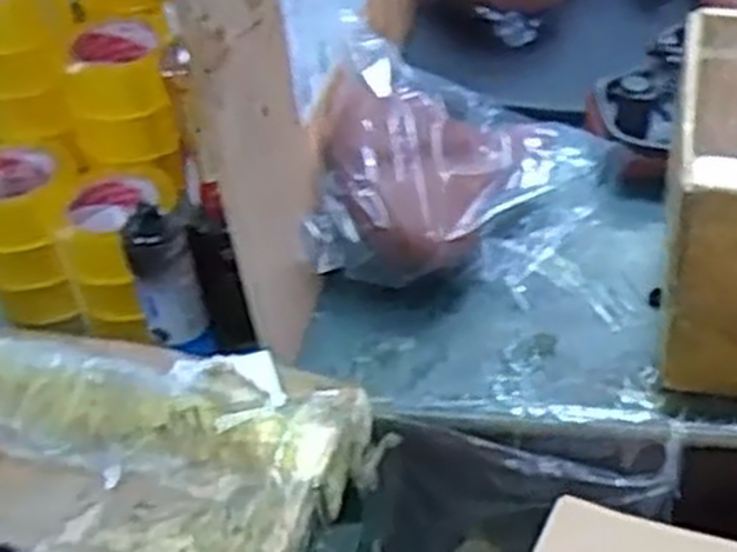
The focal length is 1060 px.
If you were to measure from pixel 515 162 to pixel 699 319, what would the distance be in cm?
27.9

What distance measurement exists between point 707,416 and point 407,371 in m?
0.27

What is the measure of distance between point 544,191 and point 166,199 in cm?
35.0

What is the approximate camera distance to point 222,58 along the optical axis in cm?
77.9

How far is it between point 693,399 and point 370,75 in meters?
0.42

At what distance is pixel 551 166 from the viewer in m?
1.01

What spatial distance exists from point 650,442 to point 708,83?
0.35 m

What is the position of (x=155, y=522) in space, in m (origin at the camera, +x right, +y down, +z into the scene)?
(-0.146, 0.174, 0.788)

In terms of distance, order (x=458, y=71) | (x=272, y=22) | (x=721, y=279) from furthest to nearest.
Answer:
(x=458, y=71), (x=272, y=22), (x=721, y=279)

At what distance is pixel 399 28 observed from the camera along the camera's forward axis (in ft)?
4.19

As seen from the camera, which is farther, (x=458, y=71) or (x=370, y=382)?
(x=458, y=71)

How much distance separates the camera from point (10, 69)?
1.05 m

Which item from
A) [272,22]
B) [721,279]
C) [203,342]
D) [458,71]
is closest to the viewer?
[721,279]

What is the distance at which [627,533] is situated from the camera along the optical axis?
723mm

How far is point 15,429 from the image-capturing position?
84.7cm

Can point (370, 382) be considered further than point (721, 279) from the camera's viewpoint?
Yes

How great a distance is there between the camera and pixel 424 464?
0.93m

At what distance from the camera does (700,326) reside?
2.713 ft

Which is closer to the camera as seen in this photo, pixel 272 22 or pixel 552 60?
pixel 272 22

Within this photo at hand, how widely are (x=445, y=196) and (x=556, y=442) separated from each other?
24.9 cm

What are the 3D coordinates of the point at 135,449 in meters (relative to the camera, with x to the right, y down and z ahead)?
(-0.167, 0.128, 0.827)

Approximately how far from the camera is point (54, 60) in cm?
105.3

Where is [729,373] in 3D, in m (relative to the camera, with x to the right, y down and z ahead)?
(0.309, 0.084, 0.876)
